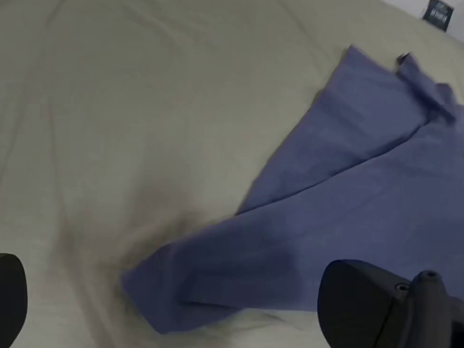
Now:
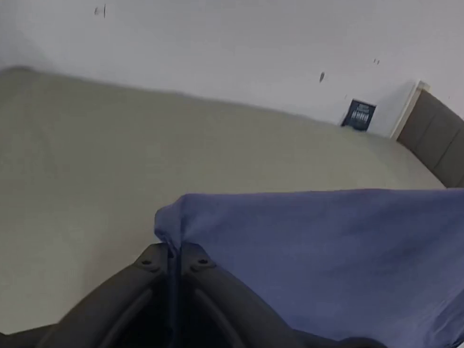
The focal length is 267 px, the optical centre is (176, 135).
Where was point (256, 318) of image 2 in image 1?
on the gripper
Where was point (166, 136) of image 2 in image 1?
out of view
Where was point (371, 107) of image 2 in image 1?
[449, 9]
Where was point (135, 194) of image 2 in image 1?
[236, 8]
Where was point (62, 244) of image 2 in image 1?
[157, 36]
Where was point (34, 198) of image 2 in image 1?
[119, 7]
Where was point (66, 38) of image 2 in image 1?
out of view
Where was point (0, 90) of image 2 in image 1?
out of view
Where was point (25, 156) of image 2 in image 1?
out of view
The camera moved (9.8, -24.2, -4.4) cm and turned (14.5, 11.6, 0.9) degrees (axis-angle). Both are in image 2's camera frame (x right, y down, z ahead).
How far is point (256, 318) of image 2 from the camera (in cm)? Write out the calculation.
In image 1: it moves with the camera, so can't triangulate
Depth by eye ≈ 6.0 cm
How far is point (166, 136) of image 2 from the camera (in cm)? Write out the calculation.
In image 1: out of view, so can't triangulate
Depth by eye ≈ 76.5 cm
